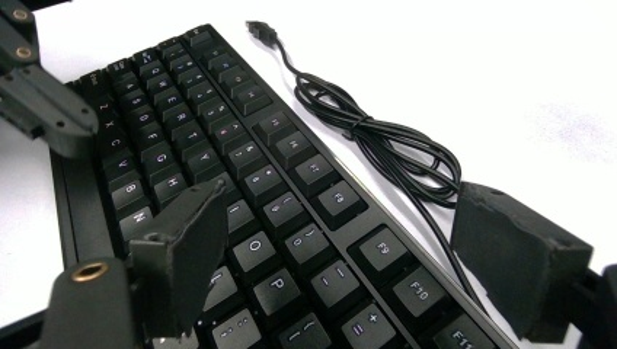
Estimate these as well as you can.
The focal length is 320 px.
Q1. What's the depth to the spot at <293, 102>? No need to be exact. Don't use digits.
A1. Eight inches.

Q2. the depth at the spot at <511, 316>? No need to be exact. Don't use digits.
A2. Three inches.

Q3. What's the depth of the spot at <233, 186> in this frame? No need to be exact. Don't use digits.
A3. Six inches.

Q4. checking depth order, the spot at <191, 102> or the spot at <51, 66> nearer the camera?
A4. The spot at <191, 102>.

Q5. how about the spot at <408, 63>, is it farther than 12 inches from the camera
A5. No.

